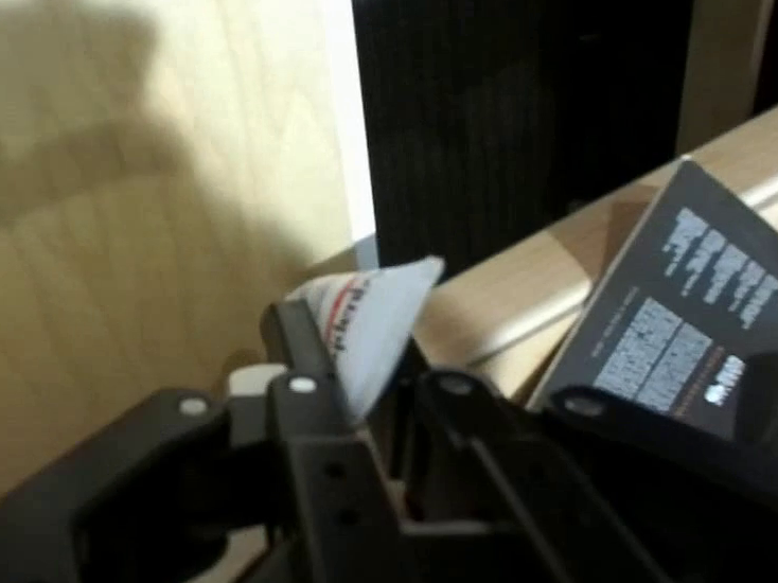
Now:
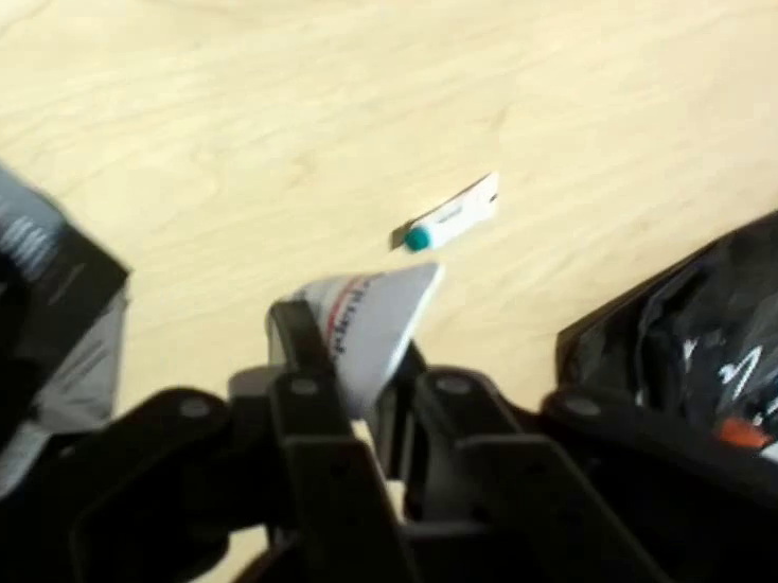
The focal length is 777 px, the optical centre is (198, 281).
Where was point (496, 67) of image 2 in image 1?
out of view
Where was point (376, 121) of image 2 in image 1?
out of view
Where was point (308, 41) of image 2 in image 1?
out of view
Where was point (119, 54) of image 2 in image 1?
out of view
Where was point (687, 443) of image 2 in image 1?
on the gripper
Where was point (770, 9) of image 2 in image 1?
out of view
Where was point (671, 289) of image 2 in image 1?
out of view
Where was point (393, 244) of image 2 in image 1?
out of view
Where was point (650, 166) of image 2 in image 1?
out of view
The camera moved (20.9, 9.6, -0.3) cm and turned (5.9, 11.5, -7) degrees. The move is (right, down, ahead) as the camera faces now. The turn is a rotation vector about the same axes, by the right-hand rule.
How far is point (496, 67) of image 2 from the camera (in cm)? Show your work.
Match in image 1: out of view, so can't triangulate
Estimated depth ≈ 37.1 cm
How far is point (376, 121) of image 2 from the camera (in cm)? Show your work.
Match in image 1: out of view, so can't triangulate
Estimated depth ≈ 35.0 cm
